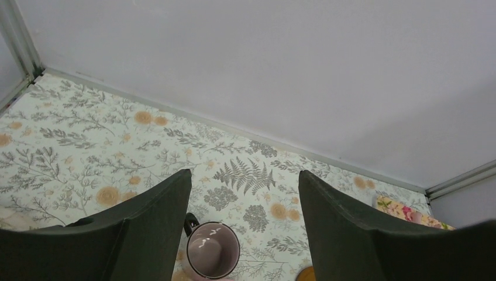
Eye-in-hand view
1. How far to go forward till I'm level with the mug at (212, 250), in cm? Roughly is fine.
Approximately 7 cm
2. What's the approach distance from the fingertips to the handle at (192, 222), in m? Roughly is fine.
Approximately 0.09 m
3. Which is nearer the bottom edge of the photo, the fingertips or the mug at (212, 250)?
The mug at (212, 250)
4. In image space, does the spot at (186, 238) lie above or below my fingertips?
Below
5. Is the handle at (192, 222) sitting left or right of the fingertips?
Left
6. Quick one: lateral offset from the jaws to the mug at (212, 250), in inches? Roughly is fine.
3 in to the left
